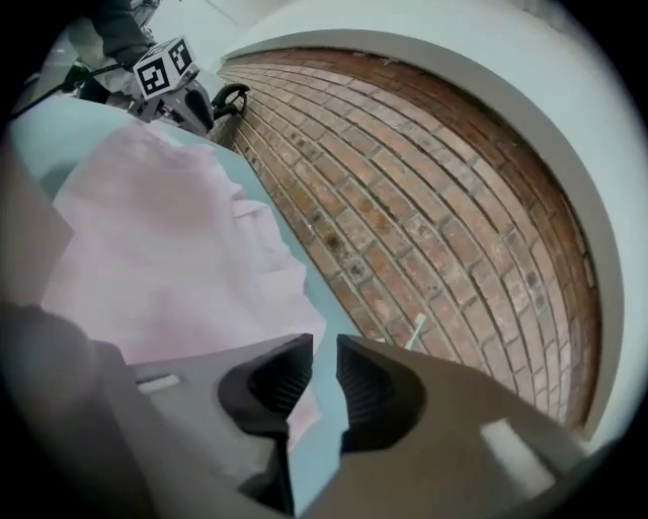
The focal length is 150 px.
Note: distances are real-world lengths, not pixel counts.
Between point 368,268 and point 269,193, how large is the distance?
41.6cm

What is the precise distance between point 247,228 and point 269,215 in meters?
0.104

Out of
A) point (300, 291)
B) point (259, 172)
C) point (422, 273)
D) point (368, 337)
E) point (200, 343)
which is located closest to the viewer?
point (200, 343)

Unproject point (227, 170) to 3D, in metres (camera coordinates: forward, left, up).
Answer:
(0.379, 0.295, 0.265)

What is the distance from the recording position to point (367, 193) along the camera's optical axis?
360mm

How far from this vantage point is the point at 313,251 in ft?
1.413

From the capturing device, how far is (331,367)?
226 mm

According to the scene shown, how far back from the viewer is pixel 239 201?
31.0 centimetres

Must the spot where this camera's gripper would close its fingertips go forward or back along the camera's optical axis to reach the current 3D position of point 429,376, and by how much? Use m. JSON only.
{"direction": "back", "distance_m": 0.060}

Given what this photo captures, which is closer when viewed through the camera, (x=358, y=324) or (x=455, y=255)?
(x=455, y=255)

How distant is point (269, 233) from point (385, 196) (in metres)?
0.285

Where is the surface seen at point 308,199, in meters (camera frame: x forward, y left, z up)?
(0.433, 0.050, 0.175)

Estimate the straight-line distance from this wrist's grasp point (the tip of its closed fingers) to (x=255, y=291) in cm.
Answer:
13.9

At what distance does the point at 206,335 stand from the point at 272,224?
0.934ft

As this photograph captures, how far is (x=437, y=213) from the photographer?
0.292 metres

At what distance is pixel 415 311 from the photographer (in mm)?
318

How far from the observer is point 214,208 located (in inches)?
9.24

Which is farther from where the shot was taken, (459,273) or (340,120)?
(340,120)

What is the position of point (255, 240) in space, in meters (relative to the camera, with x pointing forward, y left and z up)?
(0.277, 0.133, 0.034)

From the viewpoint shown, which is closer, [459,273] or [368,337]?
[459,273]

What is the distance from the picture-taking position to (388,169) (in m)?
0.334

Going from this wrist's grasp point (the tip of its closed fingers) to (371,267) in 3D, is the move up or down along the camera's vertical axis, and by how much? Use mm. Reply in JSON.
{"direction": "up", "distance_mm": 32}

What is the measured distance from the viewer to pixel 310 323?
9.34 inches

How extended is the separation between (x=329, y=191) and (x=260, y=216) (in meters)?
0.197

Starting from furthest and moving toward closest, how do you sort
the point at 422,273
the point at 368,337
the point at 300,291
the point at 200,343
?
the point at 368,337, the point at 422,273, the point at 300,291, the point at 200,343

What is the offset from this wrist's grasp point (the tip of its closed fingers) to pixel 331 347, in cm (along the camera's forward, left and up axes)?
(15.9, -1.9, -11.4)

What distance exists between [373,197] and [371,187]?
2.8 centimetres
